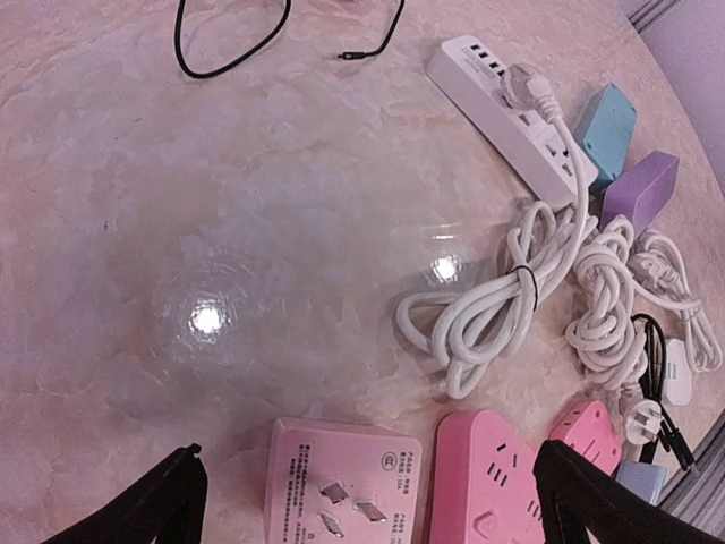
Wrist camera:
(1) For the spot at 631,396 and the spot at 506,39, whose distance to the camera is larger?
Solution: The spot at 506,39
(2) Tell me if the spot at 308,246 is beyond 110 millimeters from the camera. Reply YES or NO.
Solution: YES
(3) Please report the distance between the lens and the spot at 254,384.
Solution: Approx. 198 millimeters
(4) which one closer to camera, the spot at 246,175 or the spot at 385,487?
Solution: The spot at 385,487
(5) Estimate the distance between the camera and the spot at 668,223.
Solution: Approx. 378 millimeters
